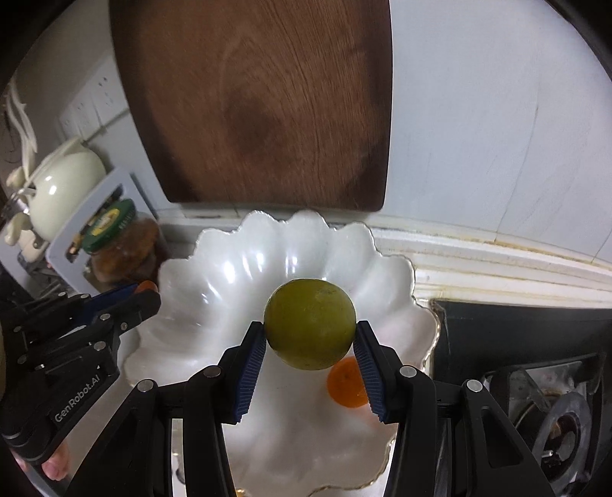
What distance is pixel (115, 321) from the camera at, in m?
0.096m
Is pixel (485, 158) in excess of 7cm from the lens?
Yes
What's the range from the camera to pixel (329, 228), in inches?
10.0in
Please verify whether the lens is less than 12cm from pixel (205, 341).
No
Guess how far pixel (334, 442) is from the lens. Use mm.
152mm
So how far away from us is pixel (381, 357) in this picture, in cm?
8.1cm
